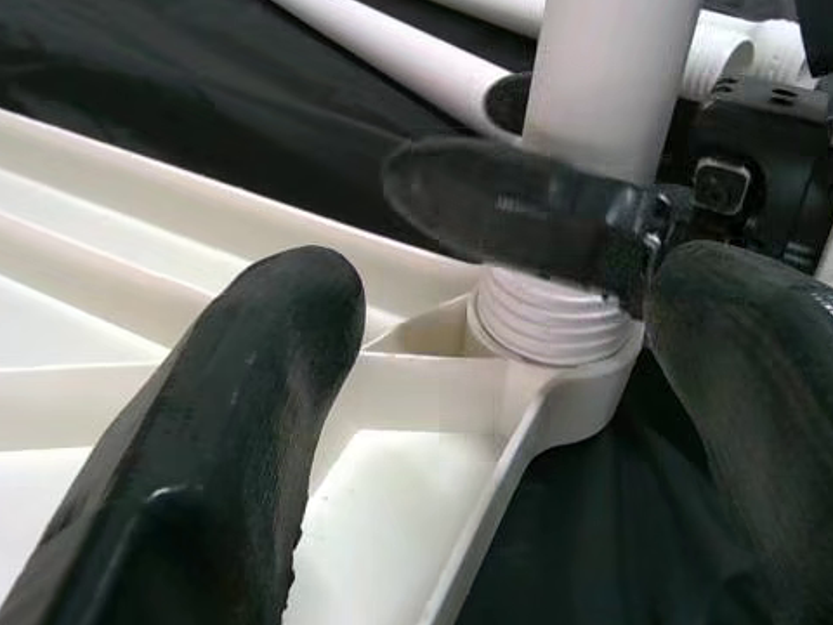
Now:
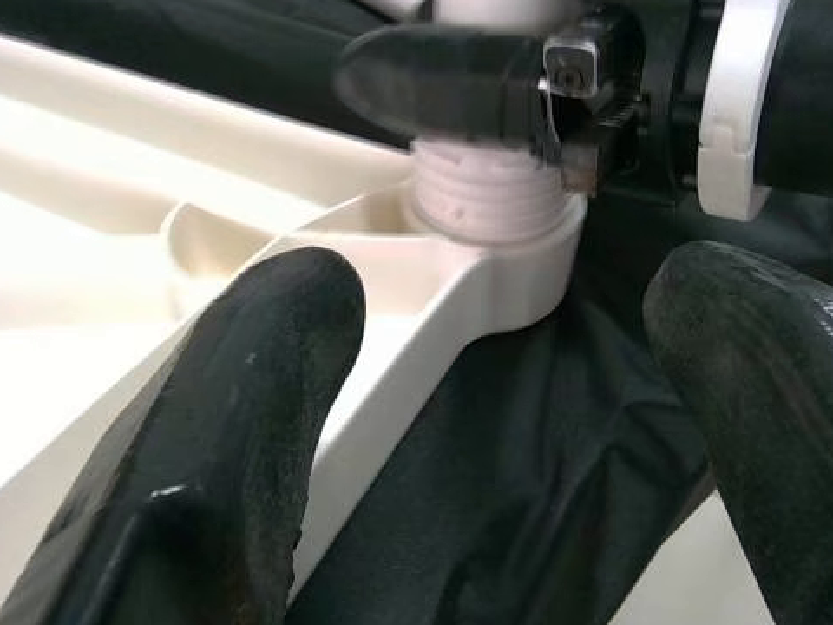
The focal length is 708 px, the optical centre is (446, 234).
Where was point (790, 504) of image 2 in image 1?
on the gripper
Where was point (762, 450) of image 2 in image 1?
on the gripper
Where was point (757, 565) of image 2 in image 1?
on the gripper
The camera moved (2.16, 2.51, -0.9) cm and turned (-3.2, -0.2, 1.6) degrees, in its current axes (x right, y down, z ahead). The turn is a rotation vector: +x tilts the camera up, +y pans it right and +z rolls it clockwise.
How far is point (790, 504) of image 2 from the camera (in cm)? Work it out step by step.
In image 1: it moves with the camera, so can't triangulate
Depth by eye ≈ 6.7 cm
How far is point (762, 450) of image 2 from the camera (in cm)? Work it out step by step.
In image 1: it moves with the camera, so can't triangulate
Depth by eye ≈ 7.2 cm
